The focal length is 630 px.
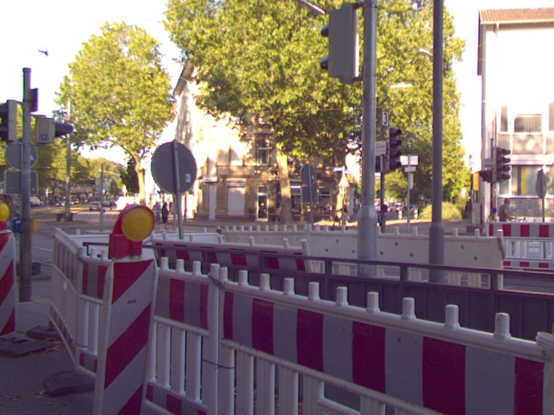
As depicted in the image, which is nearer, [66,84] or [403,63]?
[403,63]

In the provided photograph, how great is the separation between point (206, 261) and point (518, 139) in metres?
34.3

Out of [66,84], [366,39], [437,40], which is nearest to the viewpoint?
[437,40]

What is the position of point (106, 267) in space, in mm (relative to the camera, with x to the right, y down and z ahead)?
(-1247, 430, 4879)

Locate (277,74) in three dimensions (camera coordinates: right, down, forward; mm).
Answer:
(73, -7143, 35002)

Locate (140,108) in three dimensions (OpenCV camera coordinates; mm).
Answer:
(-12030, -8587, 57923)

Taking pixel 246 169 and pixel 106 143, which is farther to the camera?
pixel 106 143

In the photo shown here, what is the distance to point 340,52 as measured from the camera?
4998 millimetres

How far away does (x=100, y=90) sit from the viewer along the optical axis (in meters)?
59.7

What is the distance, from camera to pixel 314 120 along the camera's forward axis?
41.4m

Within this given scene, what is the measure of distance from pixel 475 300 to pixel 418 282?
3.98 meters

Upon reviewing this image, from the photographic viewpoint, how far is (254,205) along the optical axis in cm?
5401

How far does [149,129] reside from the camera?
197ft

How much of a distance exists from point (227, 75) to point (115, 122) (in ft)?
95.4

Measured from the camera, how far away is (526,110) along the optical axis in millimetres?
36383

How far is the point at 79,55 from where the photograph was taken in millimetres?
68664

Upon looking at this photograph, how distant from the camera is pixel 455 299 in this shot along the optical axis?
9785 millimetres

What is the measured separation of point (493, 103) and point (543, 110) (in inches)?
115

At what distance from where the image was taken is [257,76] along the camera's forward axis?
1353 inches

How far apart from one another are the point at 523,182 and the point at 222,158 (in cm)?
2628

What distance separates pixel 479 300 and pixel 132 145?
54880 mm

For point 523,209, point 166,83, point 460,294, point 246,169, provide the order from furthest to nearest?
point 166,83
point 246,169
point 523,209
point 460,294

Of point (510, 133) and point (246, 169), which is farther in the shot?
point (246, 169)
